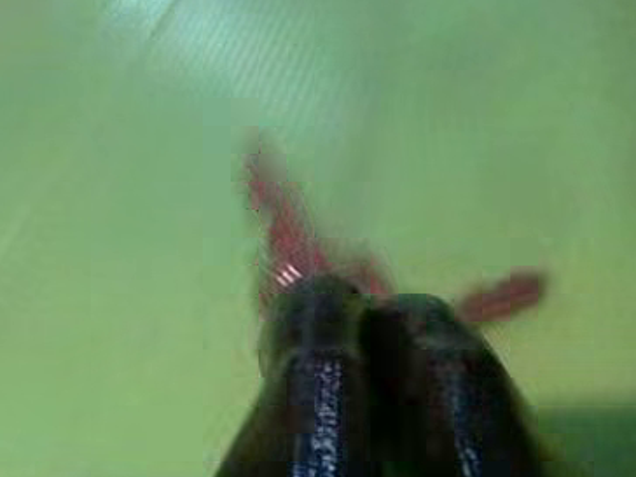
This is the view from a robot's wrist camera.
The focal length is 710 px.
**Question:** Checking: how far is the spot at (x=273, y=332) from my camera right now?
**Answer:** 0.085 m.

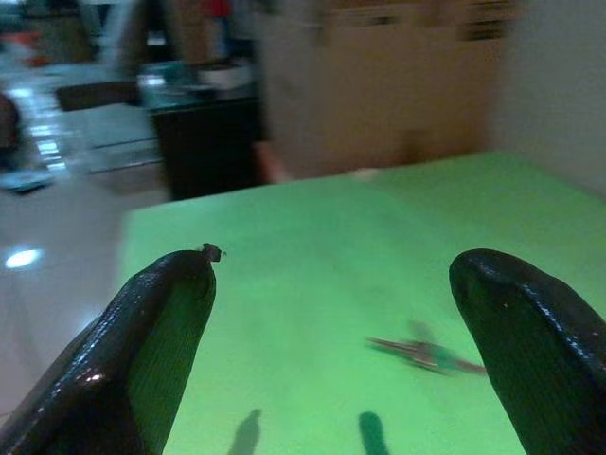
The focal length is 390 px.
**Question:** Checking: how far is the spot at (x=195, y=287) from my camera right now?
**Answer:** 0.087 m.

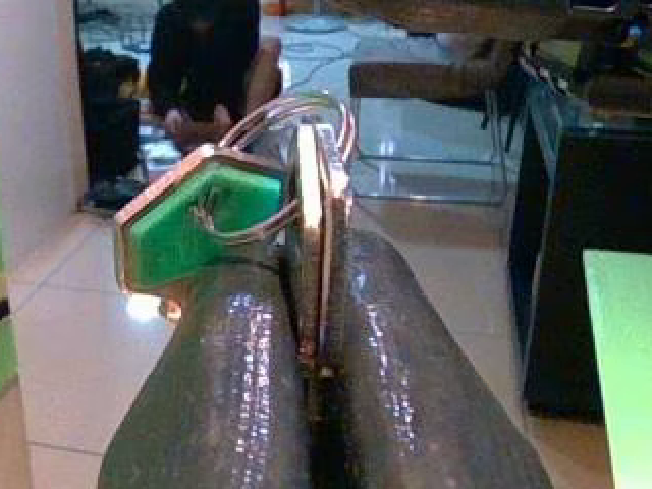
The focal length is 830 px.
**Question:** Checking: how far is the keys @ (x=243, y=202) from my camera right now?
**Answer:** 0.092 m.

